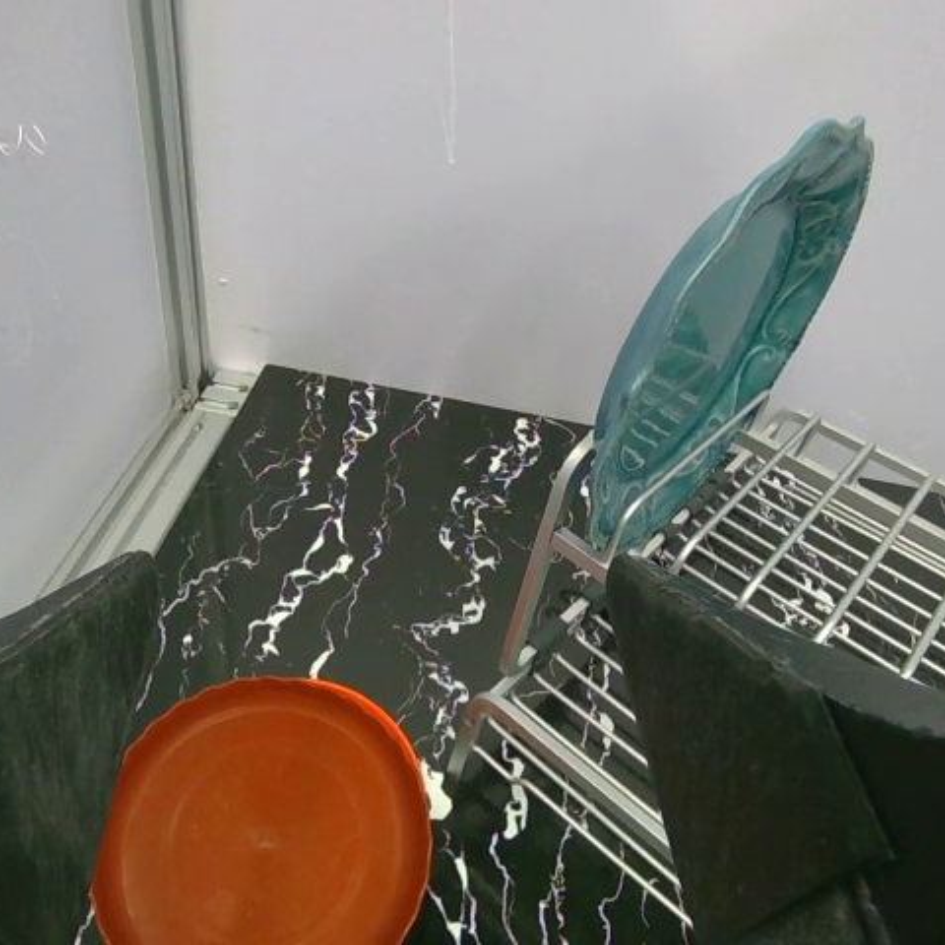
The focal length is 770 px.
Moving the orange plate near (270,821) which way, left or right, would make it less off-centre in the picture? Right
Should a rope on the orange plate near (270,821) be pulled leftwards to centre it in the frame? No
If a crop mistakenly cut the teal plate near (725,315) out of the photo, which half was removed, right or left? Right
